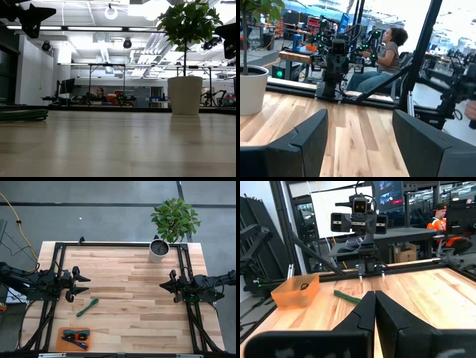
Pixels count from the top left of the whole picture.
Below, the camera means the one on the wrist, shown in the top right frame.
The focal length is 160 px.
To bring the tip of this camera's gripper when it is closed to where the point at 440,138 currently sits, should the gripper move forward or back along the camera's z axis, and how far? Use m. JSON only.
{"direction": "back", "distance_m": 0.040}

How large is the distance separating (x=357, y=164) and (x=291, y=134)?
39.2 cm

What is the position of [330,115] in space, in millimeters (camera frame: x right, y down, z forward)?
(-110, 107, 622)

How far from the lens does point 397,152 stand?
19.64 inches

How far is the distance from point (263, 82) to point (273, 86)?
0.259 meters

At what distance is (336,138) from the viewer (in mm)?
498

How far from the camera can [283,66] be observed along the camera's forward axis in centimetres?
243.6

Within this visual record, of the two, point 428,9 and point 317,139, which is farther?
point 428,9

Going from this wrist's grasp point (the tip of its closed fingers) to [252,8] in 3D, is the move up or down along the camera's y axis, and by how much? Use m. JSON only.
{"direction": "up", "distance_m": 0.254}

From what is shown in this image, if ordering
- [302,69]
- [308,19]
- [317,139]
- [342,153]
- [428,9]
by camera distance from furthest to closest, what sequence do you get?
1. [308,19]
2. [302,69]
3. [428,9]
4. [342,153]
5. [317,139]

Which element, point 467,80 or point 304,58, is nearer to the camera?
point 467,80

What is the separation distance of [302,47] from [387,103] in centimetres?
172.0

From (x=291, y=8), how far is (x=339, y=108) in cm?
516.2

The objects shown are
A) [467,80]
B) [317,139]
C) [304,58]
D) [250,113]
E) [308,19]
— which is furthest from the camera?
[308,19]

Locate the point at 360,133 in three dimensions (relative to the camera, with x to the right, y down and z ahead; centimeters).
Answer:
(0.9, 15.7, 54.9)

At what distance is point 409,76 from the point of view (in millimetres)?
748

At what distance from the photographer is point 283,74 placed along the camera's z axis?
95.06 inches

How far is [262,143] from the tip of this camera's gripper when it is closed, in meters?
0.413

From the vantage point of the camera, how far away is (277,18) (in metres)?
0.501

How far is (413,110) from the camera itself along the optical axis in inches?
29.05

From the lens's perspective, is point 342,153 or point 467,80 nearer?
point 342,153

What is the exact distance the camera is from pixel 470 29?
15.980 ft

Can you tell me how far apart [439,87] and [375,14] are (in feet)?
13.949

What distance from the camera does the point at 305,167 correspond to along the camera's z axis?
6.3 centimetres

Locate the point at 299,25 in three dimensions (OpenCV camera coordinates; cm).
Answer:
(-181.1, -194.7, 484.9)

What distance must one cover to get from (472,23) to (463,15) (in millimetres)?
354

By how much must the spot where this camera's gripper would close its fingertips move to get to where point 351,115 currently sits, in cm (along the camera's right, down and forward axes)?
(-3.1, 9.2, 55.5)
